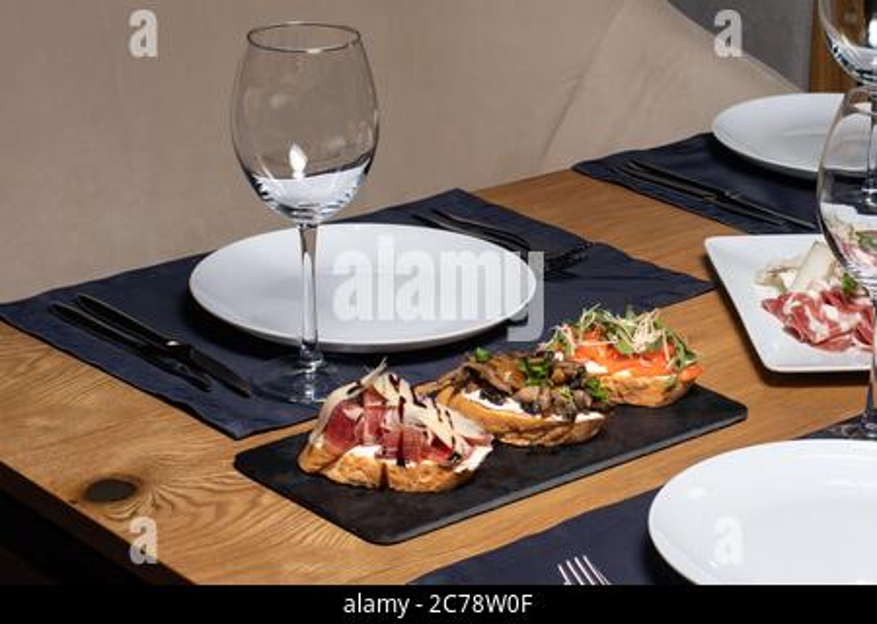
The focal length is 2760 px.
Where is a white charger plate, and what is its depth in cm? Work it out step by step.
Position in the image: (381, 264)
Edges: (190, 283), (533, 287)
Apparent size = √((533 − 190)² + (287 − 283)²) = 343 px
Physical size ≈ 23.1 cm
Depth = focal length × physical size / apparent size = 2760 × 23.1 / 343 = 185.9 cm
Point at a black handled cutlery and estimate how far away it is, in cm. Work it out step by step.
Position in the image: (162, 344)
Edges: (76, 297), (250, 389)
Apparent size = √((250 − 76)² + (389 − 297)²) = 197 px
Physical size ≈ 12.5 cm
Depth = focal length × physical size / apparent size = 2760 × 12.5 / 197 = 175.1 cm
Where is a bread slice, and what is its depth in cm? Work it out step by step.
Position in the image: (384, 439)
Edges: (312, 429), (490, 451)
Apparent size = √((490 − 312)² + (451 − 429)²) = 179 px
Physical size ≈ 10.2 cm
Depth = focal length × physical size / apparent size = 2760 × 10.2 / 179 = 157.3 cm
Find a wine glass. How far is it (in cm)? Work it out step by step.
Position in the image: (303, 155)
Edges: (303, 22), (303, 400)
Apparent size = 400 − 22 = 378 px
Physical size ≈ 22.7 cm
Depth = focal length × physical size / apparent size = 2760 × 22.7 / 378 = 165.7 cm
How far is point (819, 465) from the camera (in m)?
1.57
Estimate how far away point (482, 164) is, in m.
2.78
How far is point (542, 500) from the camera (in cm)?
157.1
